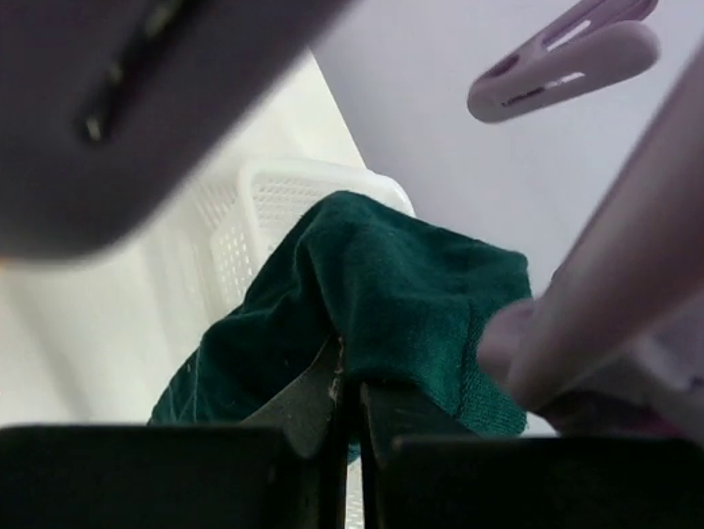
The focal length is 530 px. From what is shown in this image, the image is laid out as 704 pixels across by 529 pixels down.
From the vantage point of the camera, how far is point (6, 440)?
1.35 inches

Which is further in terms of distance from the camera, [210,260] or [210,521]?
[210,260]

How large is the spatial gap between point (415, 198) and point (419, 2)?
0.282 meters

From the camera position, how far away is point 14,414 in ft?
1.131

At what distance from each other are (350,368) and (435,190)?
73.4 cm

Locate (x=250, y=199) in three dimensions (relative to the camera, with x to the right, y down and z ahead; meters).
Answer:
(-0.082, -0.053, 0.432)

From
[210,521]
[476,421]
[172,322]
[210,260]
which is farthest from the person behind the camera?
[210,260]

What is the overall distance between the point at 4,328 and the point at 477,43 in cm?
64.9

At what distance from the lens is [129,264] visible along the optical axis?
445 millimetres

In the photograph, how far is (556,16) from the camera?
2.189 ft

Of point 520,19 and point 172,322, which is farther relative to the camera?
point 520,19

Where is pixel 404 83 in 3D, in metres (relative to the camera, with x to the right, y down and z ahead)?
(0.079, -0.271, 0.793)

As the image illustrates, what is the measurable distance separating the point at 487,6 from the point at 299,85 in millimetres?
274

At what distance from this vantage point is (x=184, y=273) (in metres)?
0.484

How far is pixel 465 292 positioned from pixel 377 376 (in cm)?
3.3

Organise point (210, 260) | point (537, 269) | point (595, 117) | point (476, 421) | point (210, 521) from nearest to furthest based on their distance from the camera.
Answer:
point (210, 521) → point (476, 421) → point (210, 260) → point (595, 117) → point (537, 269)

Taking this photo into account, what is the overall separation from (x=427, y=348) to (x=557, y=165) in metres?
0.681

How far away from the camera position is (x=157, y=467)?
0.033 m

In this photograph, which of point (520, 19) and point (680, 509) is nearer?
point (680, 509)

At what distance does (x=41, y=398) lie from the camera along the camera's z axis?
360mm

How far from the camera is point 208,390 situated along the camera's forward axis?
0.154 m

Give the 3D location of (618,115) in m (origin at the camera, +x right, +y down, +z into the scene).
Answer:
(0.336, -0.188, 0.662)

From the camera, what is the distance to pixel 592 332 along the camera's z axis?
0.067 meters
